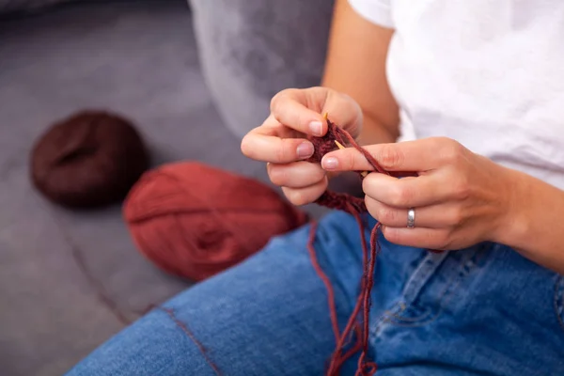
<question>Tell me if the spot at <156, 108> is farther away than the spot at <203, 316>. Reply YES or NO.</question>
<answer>YES</answer>
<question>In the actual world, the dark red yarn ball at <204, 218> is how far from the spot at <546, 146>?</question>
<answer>Straight-line distance, the dark red yarn ball at <204, 218> to the spot at <546, 146>: 32.0 cm.</answer>
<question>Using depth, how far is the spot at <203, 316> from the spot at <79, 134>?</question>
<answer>The actual distance between the spot at <203, 316> and the spot at <79, 134> is close to 31.3 cm.</answer>
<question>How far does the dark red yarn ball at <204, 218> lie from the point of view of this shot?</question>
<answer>The image puts the dark red yarn ball at <204, 218> at a depth of 68.9 cm.</answer>
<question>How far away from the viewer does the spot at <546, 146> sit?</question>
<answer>Judging by eye, the spot at <546, 146> is 46.0 cm from the camera.</answer>
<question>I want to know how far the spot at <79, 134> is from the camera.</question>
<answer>From where the picture was taken, the spot at <79, 134> is about 75.2 cm away.</answer>
